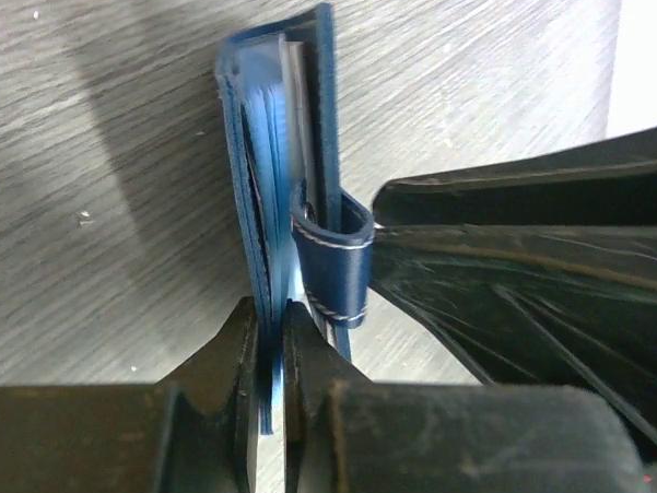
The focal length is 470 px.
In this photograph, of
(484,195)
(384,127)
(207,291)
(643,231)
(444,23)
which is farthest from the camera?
(444,23)

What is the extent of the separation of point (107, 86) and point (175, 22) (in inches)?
1.14

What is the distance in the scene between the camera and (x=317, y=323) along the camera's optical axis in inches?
4.71

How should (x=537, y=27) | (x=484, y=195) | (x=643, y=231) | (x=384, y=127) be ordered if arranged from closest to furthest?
(x=643, y=231) < (x=484, y=195) < (x=384, y=127) < (x=537, y=27)

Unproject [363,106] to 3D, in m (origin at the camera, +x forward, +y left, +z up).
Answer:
(0.211, -0.015, 0.062)

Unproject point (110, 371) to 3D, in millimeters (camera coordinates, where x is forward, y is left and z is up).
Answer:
(138, 67, -38)

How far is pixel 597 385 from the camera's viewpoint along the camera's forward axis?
111 millimetres

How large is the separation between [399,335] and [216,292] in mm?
146

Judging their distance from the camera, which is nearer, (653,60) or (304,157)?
(304,157)

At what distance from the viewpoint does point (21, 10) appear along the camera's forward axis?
10.1 centimetres

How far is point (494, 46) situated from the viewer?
0.30 m

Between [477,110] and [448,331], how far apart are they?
0.21 meters

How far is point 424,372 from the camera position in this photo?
321 millimetres

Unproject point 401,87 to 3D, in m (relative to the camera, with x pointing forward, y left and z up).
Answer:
(0.231, -0.034, 0.076)

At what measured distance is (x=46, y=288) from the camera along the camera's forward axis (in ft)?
0.39

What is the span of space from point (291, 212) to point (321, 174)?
0.01 m

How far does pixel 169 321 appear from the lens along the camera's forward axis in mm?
153

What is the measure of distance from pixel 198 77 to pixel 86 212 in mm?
54

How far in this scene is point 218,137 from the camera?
152 millimetres

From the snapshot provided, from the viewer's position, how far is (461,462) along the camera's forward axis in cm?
3.2

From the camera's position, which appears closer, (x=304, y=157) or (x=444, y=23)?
(x=304, y=157)

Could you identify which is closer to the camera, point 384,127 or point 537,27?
point 384,127

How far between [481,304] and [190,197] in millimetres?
92
